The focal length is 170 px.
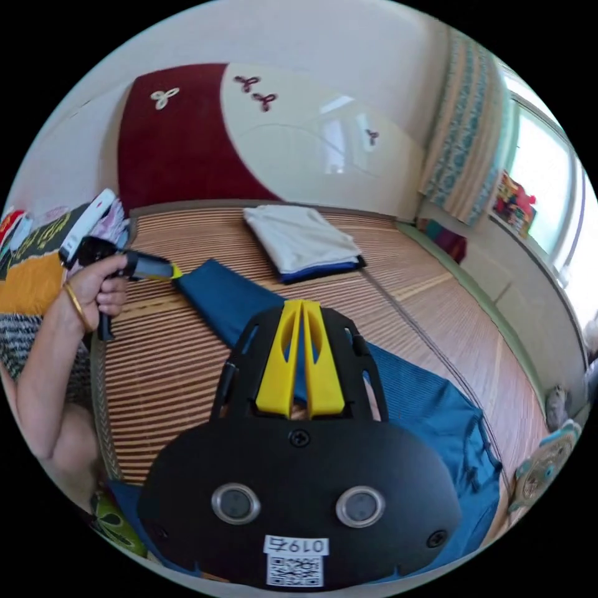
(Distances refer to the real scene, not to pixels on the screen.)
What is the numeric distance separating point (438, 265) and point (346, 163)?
0.830m

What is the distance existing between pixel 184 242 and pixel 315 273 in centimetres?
45.6

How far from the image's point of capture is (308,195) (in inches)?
30.22

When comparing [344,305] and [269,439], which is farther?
[344,305]

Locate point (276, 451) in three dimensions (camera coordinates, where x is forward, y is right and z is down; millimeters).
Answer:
(41, -8, 44)

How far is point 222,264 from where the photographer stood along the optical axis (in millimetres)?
466

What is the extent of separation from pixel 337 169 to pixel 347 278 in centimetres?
63.8

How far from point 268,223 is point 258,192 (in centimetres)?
22.0

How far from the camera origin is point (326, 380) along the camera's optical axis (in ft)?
0.227

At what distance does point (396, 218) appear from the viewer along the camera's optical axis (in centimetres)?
118.0

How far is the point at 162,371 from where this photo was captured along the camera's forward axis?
0.246 m

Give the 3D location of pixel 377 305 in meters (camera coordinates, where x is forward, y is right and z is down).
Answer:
(0.500, 0.229, 0.002)

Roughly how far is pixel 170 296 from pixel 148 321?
0.276 ft

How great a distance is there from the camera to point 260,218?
0.587 metres

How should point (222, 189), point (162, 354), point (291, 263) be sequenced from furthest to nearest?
1. point (222, 189)
2. point (291, 263)
3. point (162, 354)

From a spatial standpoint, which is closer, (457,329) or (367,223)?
(457,329)

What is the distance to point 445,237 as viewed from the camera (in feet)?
3.672

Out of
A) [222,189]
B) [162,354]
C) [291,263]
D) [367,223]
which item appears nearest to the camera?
[162,354]

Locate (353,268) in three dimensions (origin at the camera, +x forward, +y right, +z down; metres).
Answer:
(0.579, 0.177, -0.126)

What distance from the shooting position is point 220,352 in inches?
11.84

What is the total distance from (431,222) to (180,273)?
1.781m

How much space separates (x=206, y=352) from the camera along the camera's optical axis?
0.293 metres

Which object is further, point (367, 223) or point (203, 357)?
point (367, 223)
